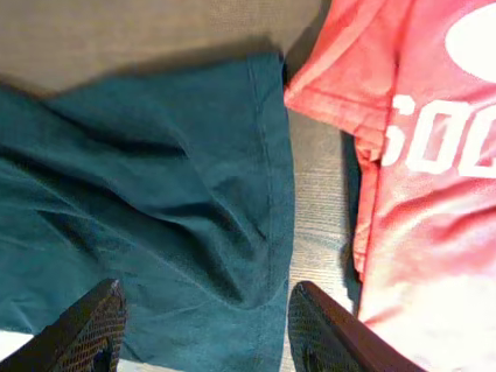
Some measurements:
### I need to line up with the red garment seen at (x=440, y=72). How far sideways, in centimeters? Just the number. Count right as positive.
15.7

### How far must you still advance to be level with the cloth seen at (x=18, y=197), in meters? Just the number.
0.269

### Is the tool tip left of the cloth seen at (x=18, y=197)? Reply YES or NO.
NO

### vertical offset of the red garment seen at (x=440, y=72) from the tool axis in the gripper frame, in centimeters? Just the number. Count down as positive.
-2.0

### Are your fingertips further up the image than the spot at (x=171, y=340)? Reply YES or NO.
YES

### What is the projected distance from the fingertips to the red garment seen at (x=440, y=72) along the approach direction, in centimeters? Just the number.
18.5

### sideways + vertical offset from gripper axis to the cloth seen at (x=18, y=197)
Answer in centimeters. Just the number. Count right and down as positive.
[-19.7, 12.7]

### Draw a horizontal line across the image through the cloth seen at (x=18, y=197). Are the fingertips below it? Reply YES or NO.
YES

